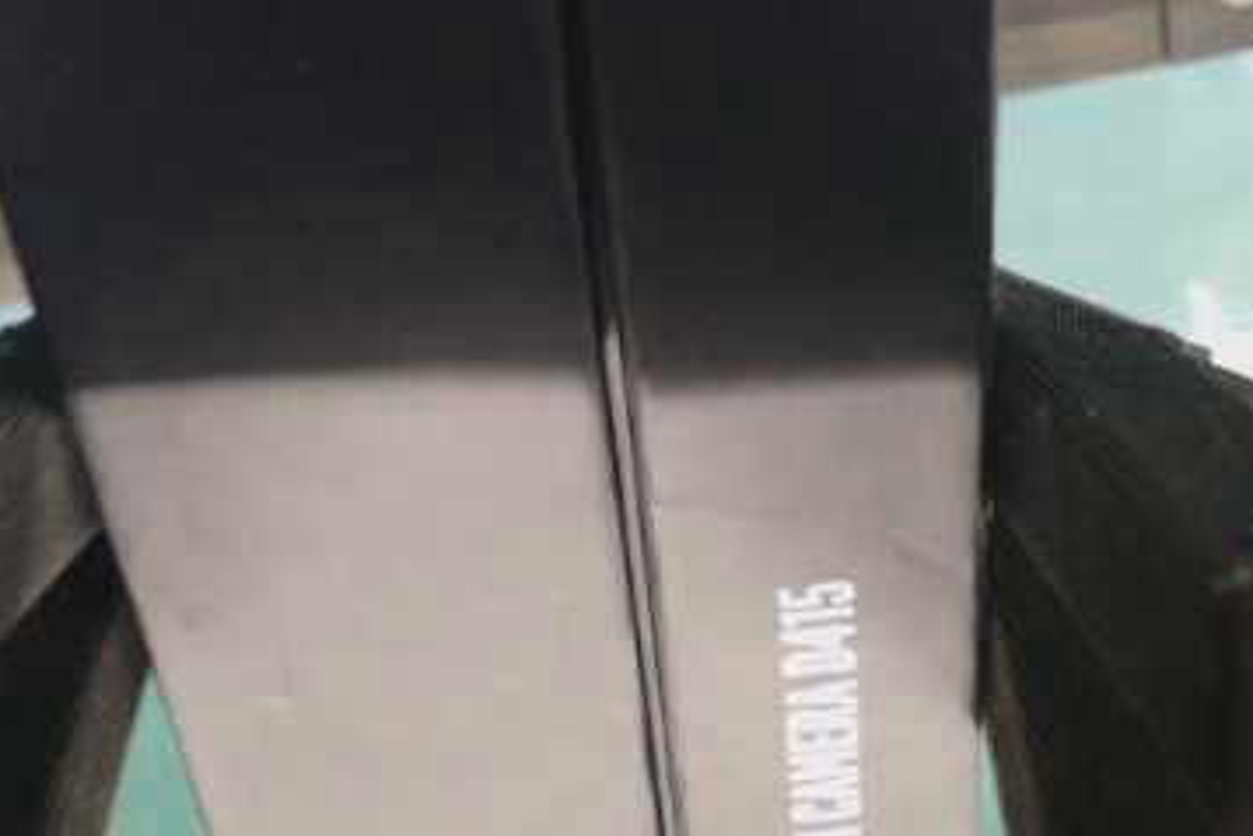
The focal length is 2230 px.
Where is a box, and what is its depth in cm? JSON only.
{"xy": [505, 285], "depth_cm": 12.0}
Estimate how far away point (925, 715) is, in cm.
14.4
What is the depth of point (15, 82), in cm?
11.1
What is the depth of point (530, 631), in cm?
13.7
